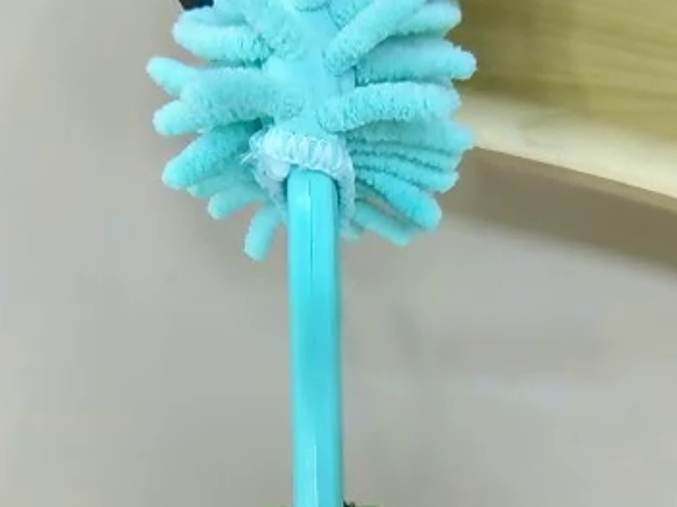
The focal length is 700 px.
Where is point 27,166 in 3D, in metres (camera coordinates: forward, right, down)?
(0.422, -0.199, -0.061)

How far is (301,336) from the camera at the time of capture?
0.406 ft

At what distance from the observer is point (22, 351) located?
401mm

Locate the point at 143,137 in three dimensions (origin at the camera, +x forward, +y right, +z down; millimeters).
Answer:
(418, -119, -73)

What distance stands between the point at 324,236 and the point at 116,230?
0.312m

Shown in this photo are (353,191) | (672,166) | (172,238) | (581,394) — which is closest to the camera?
(353,191)

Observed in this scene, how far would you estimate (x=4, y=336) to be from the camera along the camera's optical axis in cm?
40.3

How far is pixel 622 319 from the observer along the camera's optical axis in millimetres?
378

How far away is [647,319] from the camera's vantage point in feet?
1.237

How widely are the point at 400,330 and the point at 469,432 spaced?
0.069m

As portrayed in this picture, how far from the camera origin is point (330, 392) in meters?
0.122

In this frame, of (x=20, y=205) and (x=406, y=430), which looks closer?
(x=406, y=430)

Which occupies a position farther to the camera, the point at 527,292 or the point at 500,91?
the point at 527,292

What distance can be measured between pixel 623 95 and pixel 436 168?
12.7cm

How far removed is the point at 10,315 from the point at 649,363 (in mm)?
386

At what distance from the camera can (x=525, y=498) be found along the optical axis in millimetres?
364

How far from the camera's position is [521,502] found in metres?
0.364

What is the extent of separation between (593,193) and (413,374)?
0.149 m

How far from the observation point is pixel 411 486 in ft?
1.214

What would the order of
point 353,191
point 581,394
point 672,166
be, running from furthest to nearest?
point 581,394 → point 672,166 → point 353,191

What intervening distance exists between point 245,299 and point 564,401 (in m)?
0.189

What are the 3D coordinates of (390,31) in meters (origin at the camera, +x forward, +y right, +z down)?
(0.131, 0.010, -0.043)

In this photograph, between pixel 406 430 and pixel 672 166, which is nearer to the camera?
pixel 672 166
